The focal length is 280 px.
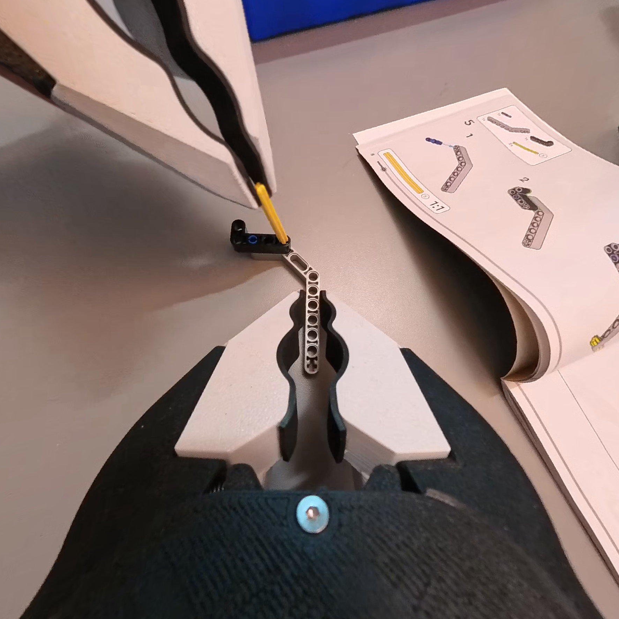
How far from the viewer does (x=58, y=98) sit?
0.070m

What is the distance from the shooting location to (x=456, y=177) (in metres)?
0.173

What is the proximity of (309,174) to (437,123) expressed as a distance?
9.8 cm

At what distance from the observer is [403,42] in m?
0.221

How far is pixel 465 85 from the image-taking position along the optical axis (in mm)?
209

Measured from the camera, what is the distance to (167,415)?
0.232 feet

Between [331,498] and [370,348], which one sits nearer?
[331,498]

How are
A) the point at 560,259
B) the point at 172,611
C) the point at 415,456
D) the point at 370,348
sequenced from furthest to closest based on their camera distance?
the point at 560,259
the point at 370,348
the point at 415,456
the point at 172,611

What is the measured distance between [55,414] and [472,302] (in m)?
0.221

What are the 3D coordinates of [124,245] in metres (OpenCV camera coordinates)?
(-0.105, -0.036, 0.162)

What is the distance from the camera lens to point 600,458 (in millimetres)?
133

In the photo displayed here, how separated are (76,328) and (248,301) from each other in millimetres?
89

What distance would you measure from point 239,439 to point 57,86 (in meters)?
0.093

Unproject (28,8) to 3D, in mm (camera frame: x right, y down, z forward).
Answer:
(-58, -62, 61)

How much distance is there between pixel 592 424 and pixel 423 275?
0.112 metres

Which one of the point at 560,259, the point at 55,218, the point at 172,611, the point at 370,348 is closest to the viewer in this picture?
the point at 172,611

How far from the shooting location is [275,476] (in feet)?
0.422

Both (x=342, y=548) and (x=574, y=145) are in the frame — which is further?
(x=574, y=145)

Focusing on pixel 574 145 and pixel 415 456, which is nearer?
pixel 415 456

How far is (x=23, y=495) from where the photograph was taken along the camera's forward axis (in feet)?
0.402

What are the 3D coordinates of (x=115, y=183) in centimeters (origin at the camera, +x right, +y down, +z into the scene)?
(-11.7, -7.6, 17.4)

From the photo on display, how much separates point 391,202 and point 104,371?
0.186 meters

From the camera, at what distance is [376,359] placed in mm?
89
